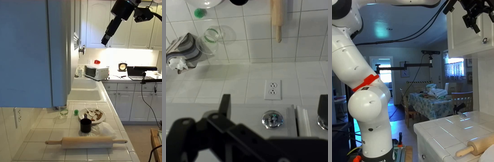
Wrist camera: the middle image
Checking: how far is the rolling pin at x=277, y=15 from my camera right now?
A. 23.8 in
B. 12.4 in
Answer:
A.
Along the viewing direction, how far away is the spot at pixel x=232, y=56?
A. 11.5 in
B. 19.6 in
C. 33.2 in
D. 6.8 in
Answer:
C.
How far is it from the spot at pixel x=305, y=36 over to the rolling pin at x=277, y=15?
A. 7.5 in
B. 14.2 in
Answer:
A.
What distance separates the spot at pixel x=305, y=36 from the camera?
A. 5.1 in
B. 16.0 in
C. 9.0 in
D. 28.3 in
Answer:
D.
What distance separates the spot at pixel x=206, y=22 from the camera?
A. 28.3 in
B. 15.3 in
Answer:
A.
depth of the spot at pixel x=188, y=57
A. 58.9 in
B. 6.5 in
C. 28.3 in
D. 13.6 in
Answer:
C.
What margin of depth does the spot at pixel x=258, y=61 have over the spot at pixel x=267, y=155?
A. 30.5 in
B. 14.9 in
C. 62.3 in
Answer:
A.
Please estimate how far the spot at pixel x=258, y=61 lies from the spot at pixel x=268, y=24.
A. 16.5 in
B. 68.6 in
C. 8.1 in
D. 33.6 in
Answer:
C.
